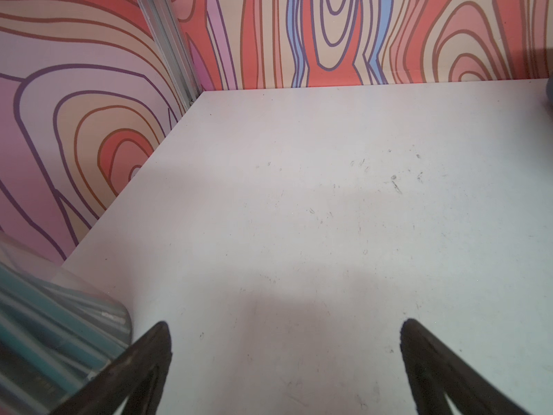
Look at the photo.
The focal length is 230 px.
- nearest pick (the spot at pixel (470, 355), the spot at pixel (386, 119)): The spot at pixel (470, 355)
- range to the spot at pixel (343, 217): 8 inches
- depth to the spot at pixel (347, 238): 8 inches
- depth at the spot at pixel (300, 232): 8 inches
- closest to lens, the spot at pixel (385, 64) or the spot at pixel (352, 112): The spot at pixel (352, 112)
